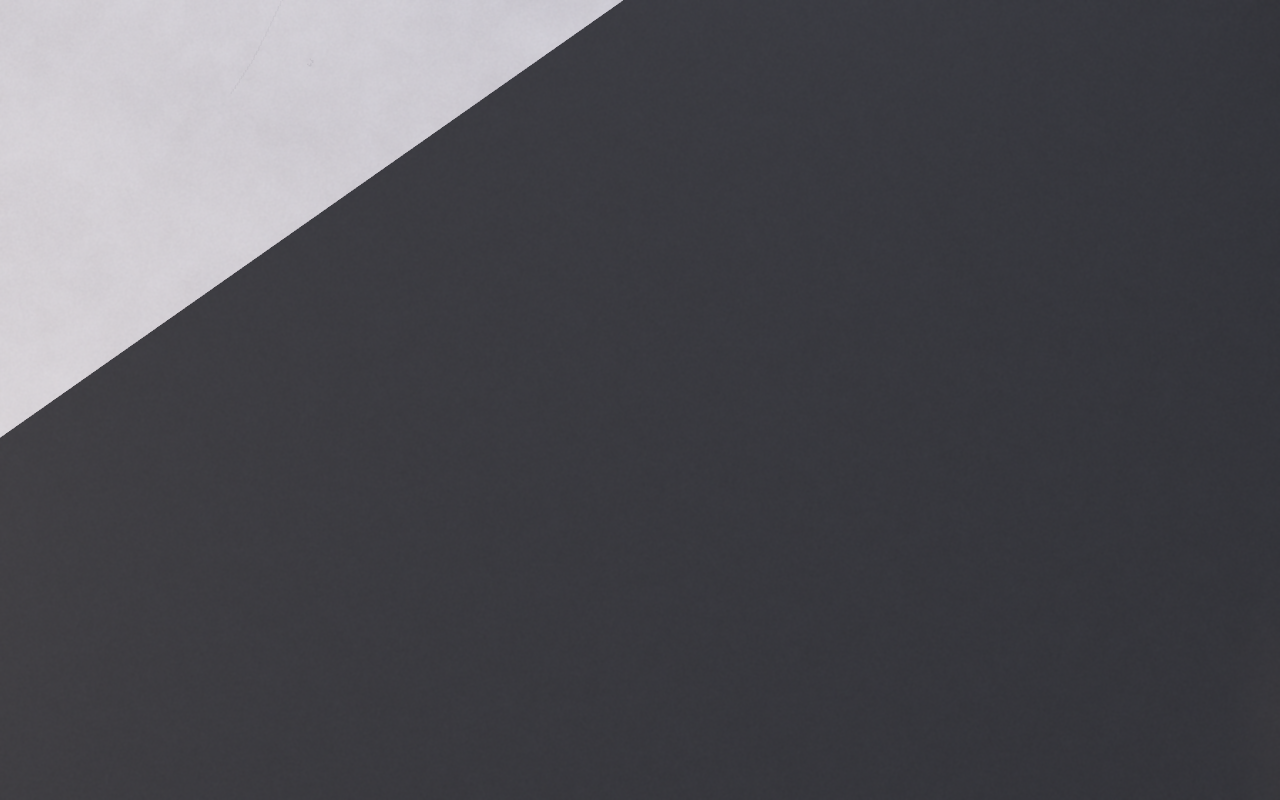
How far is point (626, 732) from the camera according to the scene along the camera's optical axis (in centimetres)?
26.2

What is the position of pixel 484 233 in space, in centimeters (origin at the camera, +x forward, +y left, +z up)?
(27.4, 1.9, 2.0)

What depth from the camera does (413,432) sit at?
26.9 centimetres

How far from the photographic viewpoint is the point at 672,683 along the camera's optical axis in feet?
0.862

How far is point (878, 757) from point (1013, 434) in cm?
4.1

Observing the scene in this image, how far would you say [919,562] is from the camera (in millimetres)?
266

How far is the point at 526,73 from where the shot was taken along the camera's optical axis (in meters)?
0.278

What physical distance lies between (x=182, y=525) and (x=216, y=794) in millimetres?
31

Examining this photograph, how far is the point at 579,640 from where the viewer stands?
0.264 meters

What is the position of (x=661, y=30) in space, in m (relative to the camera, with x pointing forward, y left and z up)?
(0.279, -0.003, 0.045)

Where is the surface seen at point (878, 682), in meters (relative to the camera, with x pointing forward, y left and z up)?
(0.263, -0.027, -0.032)

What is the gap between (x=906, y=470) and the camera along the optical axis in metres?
0.268

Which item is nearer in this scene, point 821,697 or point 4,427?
point 821,697

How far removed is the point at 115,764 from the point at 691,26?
11.0 centimetres

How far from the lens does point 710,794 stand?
0.260 meters

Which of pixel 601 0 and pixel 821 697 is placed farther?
pixel 601 0

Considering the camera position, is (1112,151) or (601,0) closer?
(1112,151)

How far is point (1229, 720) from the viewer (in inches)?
10.32

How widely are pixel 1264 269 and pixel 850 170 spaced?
0.166 feet

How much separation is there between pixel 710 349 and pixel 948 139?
0.039m

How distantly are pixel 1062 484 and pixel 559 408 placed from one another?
0.195ft
